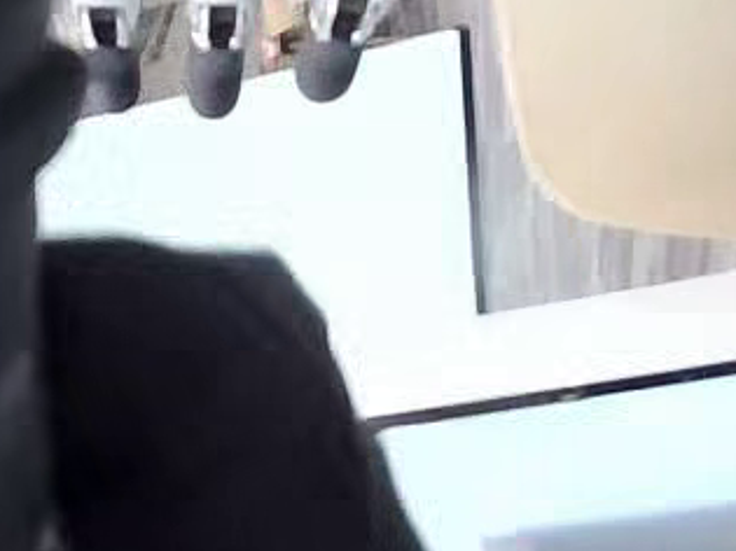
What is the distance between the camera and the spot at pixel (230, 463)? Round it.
3 inches.
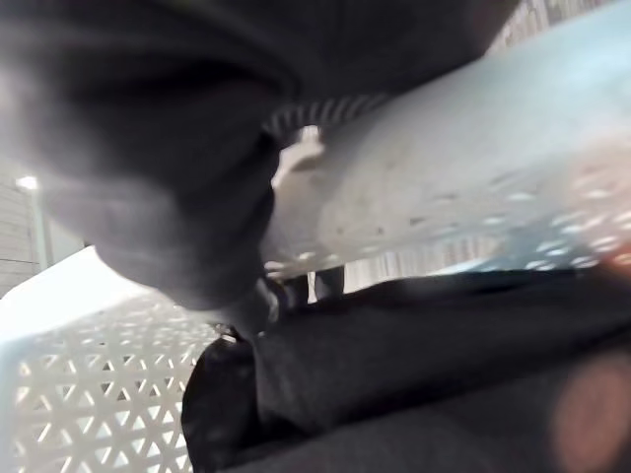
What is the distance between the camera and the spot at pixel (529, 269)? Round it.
5 inches.
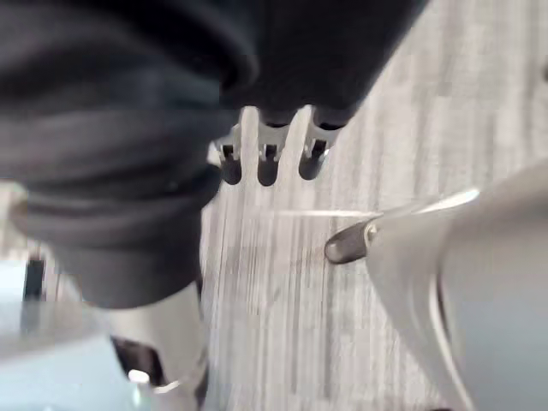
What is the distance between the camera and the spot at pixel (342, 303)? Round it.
21 inches.
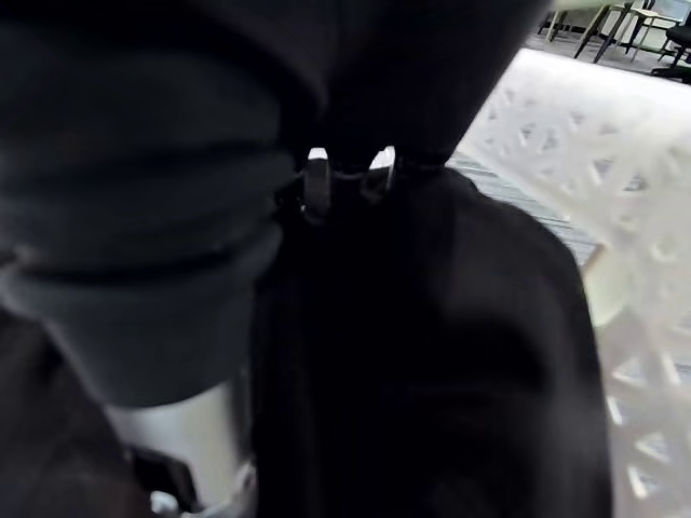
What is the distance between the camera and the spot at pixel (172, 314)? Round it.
2 inches.
